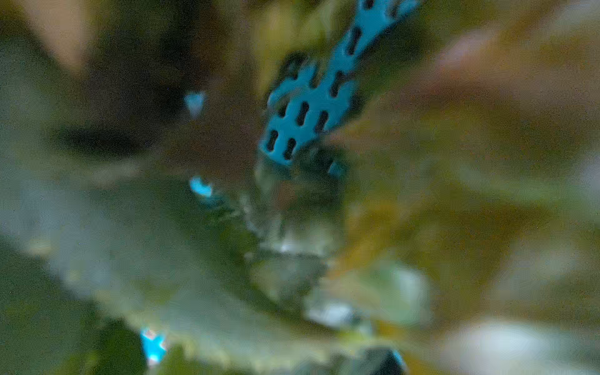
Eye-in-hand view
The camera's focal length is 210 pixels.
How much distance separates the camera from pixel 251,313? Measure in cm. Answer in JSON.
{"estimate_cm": 4.1}
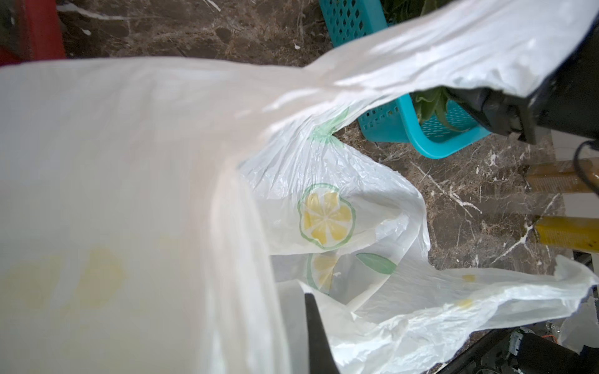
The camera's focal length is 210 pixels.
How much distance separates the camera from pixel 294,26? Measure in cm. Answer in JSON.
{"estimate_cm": 26.1}
